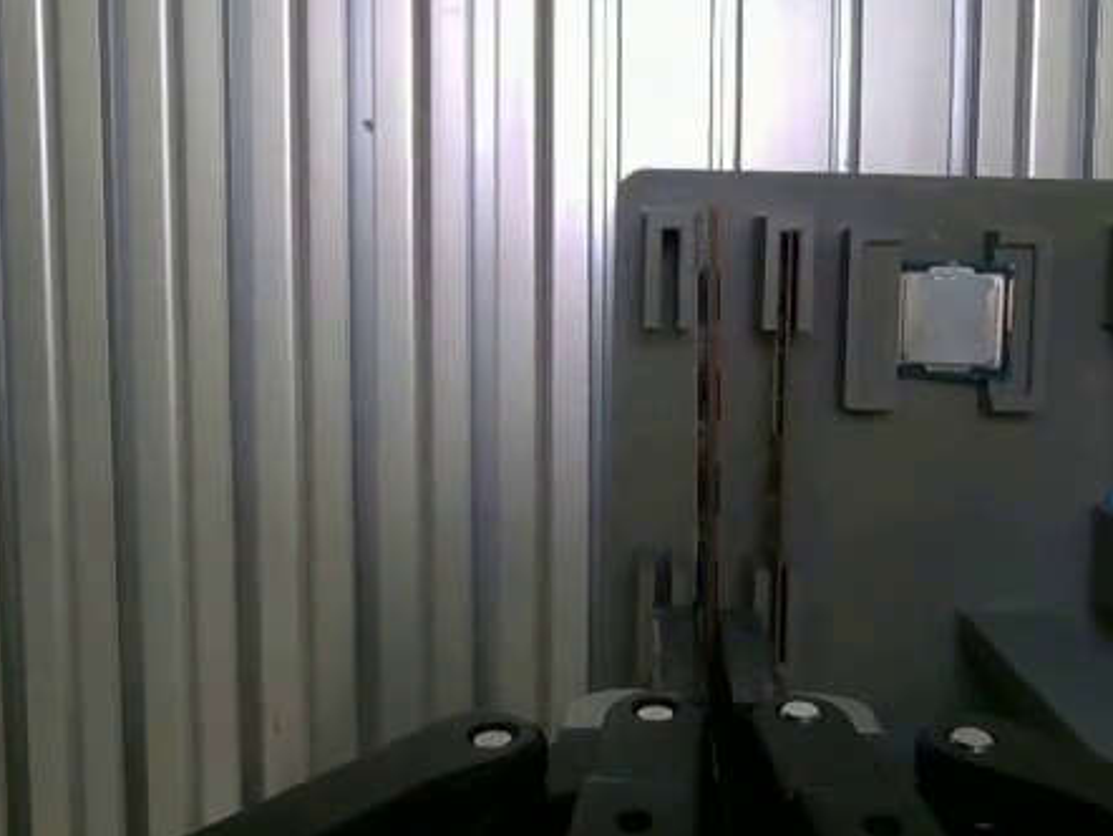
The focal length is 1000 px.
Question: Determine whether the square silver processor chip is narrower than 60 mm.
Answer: yep

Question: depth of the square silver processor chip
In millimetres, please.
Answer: 312 mm

